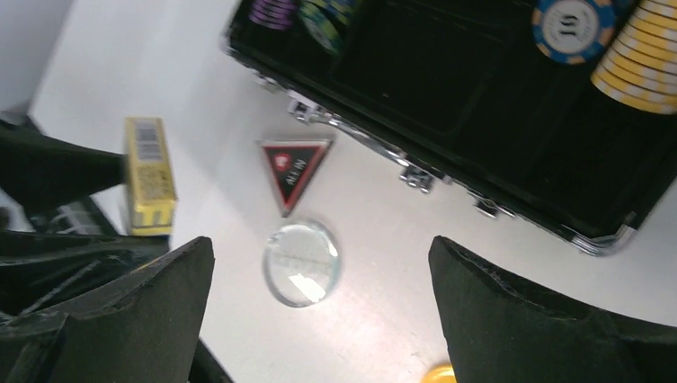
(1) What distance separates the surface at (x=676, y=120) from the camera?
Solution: 18.2 centimetres.
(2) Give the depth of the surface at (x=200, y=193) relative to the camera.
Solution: 35.5 centimetres.
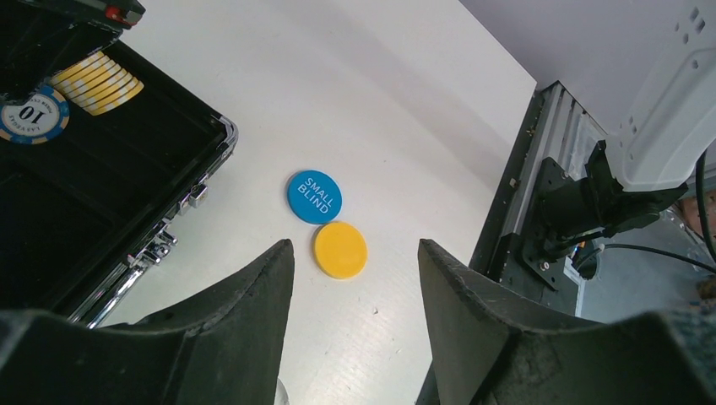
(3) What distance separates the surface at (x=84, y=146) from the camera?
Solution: 24.1 centimetres.
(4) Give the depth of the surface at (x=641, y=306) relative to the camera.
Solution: 51.6 centimetres.
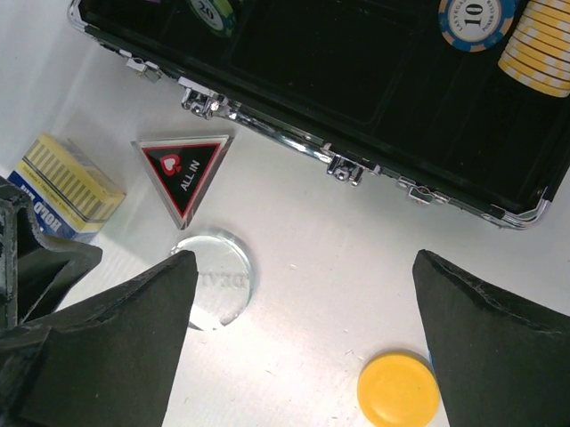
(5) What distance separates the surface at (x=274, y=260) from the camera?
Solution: 25.5 centimetres.
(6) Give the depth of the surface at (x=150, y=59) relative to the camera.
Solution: 22.9 centimetres.
